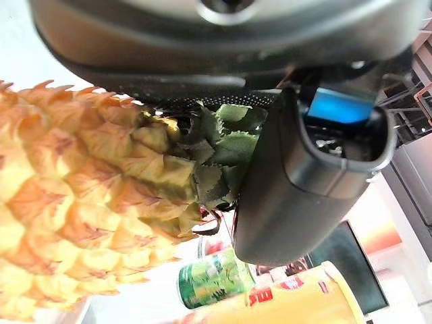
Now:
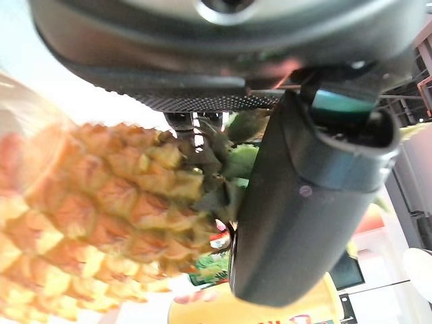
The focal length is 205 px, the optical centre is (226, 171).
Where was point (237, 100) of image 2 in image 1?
on the gripper
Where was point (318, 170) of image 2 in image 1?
on the gripper
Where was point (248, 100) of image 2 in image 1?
on the gripper
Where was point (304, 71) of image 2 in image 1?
on the gripper
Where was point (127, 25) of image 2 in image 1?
on the gripper
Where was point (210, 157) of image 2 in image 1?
moved
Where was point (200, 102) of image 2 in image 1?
on the gripper
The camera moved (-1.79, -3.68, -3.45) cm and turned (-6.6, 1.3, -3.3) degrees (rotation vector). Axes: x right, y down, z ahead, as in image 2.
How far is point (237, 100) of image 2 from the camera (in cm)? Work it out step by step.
In image 1: it moves with the camera, so can't triangulate
Estimated depth ≈ 7.0 cm
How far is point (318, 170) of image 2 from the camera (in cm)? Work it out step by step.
In image 1: it moves with the camera, so can't triangulate
Estimated depth ≈ 4.9 cm
